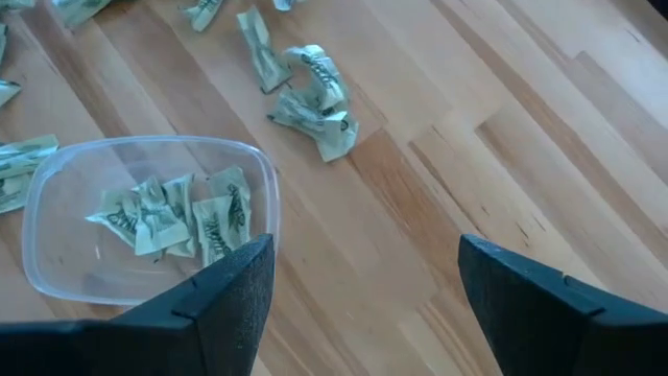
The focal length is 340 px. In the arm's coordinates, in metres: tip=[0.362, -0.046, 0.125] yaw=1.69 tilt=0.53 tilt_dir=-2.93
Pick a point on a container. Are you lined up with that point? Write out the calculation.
Container: pixel (85, 267)
Spot straight below the gripper: (365, 247)
Gap right in the picture ≈ -0.198 m
Gap up in the picture ≈ -0.016 m
Picture right, in the arm's axes = (cos(yaw), sin(yaw)) = (cos(1.69), sin(1.69)) = (-0.119, 0.993)
Picture up, in the arm's axes = (-sin(yaw), cos(yaw)) = (-0.993, -0.119)
Move = gap right * picture right + gap up * picture up = -0.198 * (-0.119, 0.993) + (-0.016) * (-0.993, -0.119) = (0.039, -0.195) m
Target = tip + move = (0.362, -0.046) + (0.039, -0.195) = (0.401, -0.241) m
Length of the move = sqrt(0.039^2 + (-0.195)^2) = 0.199 m
Lined up (within 0.02 m)? 0.199 >= 0.02, so no
